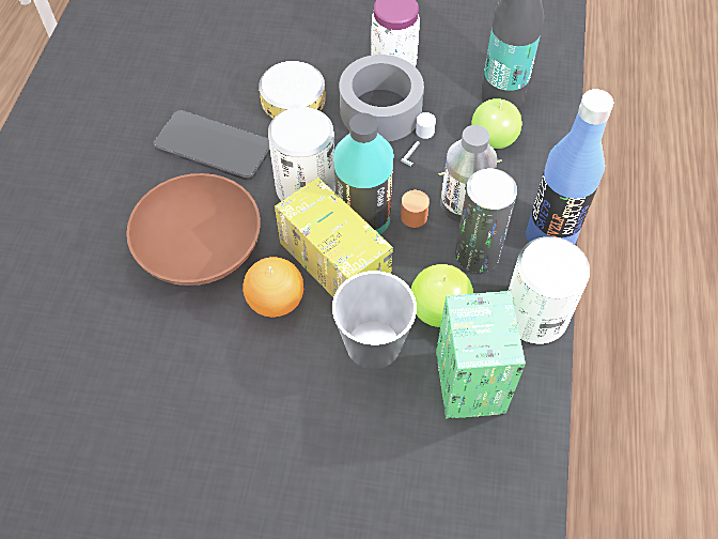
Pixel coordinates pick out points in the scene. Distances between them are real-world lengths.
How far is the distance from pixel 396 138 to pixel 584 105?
12.73 inches

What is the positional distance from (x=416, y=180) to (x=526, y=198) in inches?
5.43

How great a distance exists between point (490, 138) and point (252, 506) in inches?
20.44

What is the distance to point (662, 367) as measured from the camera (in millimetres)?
1665

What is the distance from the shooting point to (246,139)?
3.446ft

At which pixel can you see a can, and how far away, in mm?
(301, 150), 909 mm

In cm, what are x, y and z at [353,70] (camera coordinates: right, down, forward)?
(-0.8, -25.7, 105.9)

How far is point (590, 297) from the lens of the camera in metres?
1.751

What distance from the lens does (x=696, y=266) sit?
1.791 metres

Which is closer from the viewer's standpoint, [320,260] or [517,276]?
[517,276]

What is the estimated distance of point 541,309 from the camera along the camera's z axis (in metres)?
0.838

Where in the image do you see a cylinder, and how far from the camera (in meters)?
[415,209], 0.964 meters

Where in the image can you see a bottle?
(572, 173)

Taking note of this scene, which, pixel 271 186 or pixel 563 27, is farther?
pixel 563 27

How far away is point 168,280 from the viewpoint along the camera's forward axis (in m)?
0.906

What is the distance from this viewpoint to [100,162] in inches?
41.03

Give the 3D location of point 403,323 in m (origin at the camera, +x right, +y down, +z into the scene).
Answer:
(0.047, 0.058, 0.878)

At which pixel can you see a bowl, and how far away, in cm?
(193, 229), 98.3 cm

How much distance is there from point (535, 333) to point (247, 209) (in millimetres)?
364

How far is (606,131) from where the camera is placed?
199.7 centimetres

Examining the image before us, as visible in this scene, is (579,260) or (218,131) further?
(218,131)
